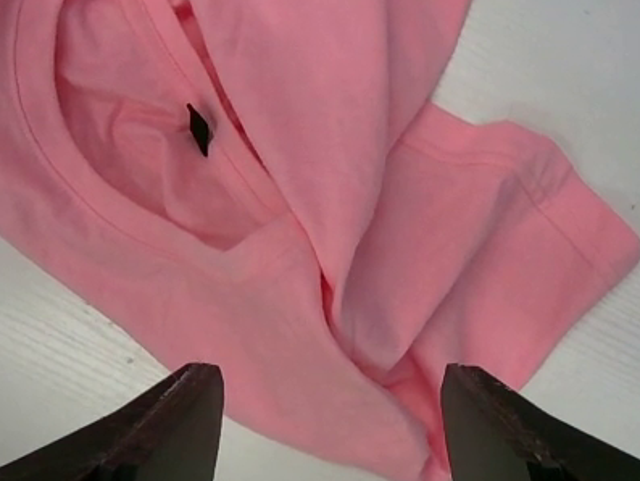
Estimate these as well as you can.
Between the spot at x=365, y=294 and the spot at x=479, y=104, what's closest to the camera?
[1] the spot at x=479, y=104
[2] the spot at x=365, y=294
[2]
